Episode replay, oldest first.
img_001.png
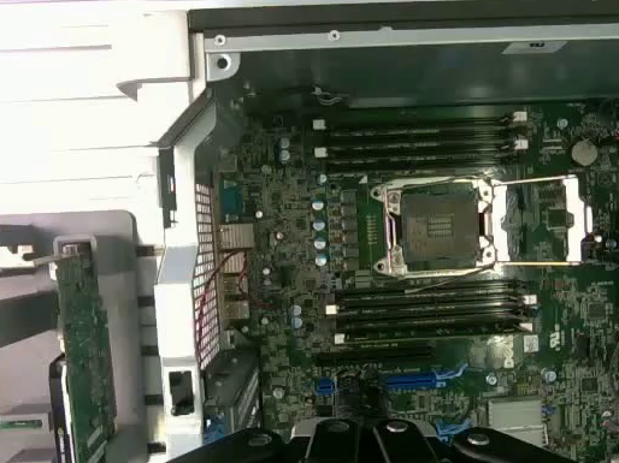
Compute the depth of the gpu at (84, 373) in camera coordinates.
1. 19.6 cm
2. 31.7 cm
2. 31.7 cm
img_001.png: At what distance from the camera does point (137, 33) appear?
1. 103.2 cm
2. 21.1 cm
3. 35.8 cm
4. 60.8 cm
2. 21.1 cm
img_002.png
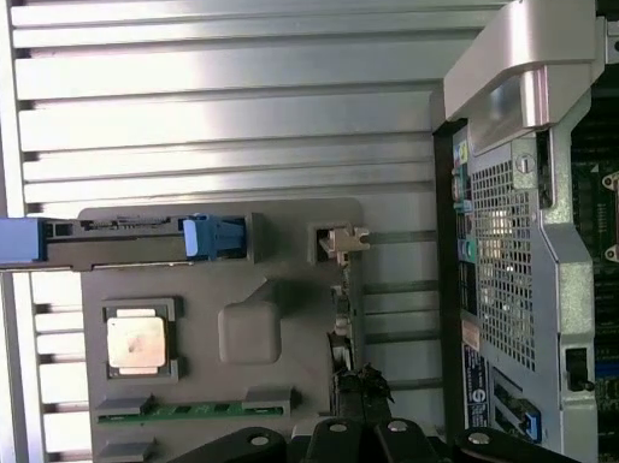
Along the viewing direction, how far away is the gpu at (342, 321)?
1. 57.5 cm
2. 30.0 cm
2. 30.0 cm
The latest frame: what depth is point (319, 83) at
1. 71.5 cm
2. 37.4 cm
2. 37.4 cm
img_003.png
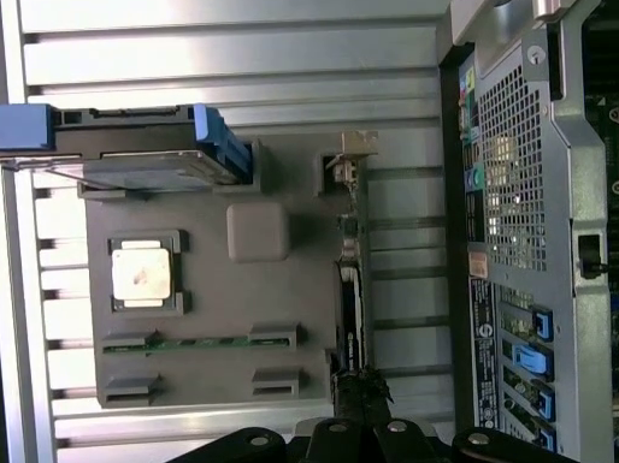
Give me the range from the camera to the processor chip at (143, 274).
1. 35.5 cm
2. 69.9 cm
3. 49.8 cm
1. 35.5 cm
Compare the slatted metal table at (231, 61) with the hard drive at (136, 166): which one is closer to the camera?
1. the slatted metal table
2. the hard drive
2. the hard drive
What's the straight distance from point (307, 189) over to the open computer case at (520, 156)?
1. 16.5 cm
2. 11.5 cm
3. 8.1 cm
1. 16.5 cm
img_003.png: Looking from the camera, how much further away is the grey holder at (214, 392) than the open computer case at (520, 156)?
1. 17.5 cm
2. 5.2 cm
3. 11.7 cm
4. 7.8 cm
3. 11.7 cm
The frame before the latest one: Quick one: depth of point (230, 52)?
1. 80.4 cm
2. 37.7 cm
2. 37.7 cm
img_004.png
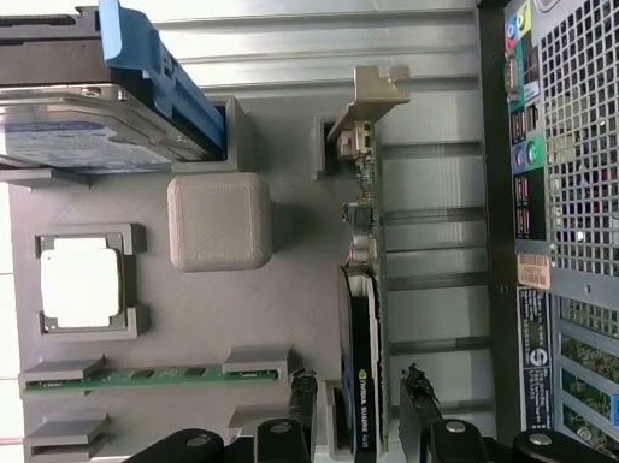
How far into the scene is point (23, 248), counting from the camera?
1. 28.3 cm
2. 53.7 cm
1. 28.3 cm
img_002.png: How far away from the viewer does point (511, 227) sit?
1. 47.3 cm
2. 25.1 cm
2. 25.1 cm
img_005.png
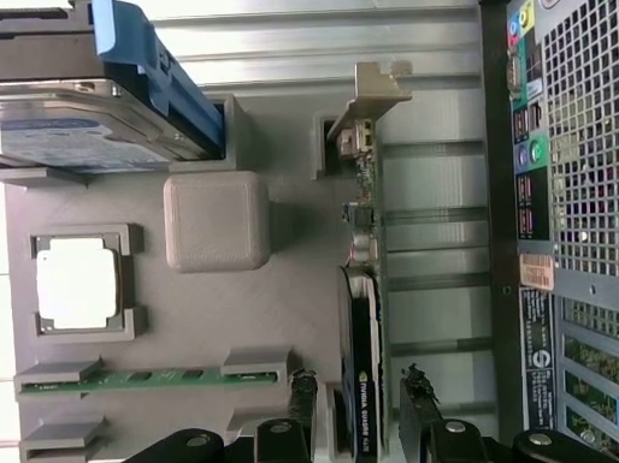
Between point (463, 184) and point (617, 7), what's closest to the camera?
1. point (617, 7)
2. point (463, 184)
1. point (617, 7)
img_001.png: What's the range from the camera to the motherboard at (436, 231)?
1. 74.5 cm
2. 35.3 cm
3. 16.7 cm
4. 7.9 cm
2. 35.3 cm
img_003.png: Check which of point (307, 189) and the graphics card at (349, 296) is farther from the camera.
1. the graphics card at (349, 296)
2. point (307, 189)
2. point (307, 189)
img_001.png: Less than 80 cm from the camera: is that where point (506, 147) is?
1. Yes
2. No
1. Yes
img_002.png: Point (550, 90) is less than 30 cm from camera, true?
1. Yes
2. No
1. Yes
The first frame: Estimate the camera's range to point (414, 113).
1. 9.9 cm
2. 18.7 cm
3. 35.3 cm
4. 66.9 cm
3. 35.3 cm
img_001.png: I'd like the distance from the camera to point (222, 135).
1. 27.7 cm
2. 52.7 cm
1. 27.7 cm
